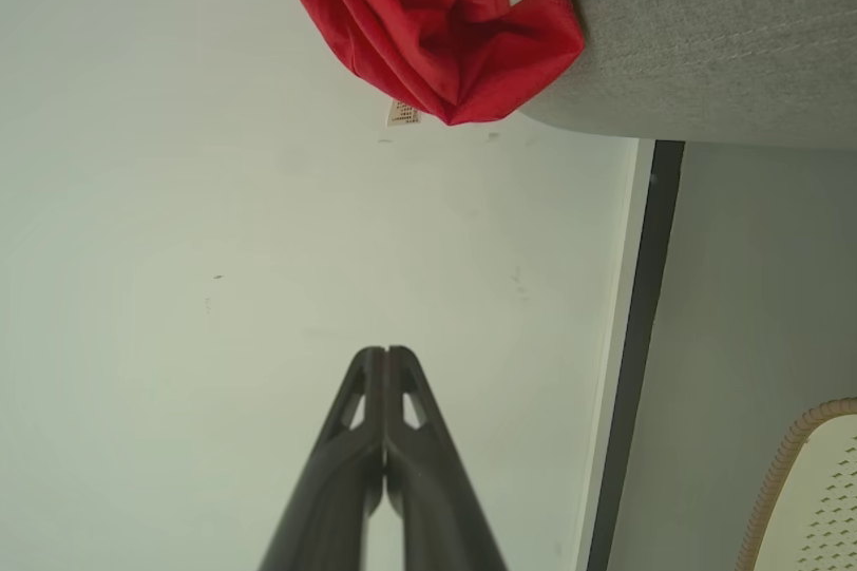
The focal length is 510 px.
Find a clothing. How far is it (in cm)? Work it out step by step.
Location: (437, 13)
Endpoints: (317, 26), (578, 26)
Size in pixels = 578 − 317 = 261 px
True size ≈ 12.9 cm
Depth = focal length × true size / size in pixels = 510 × 12.9 / 261 = 25.2 cm
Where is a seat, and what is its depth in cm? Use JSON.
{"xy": [817, 45], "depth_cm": 15.4}
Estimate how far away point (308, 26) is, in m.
0.535
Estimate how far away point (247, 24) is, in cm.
52.8
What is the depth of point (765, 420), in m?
0.564
